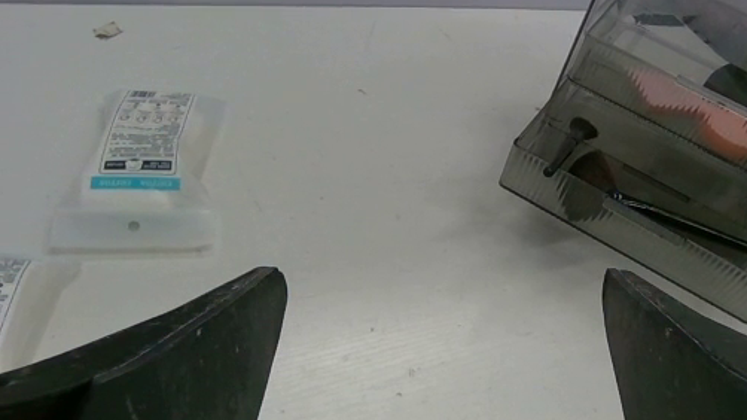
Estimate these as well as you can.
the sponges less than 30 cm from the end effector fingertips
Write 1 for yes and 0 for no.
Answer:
0
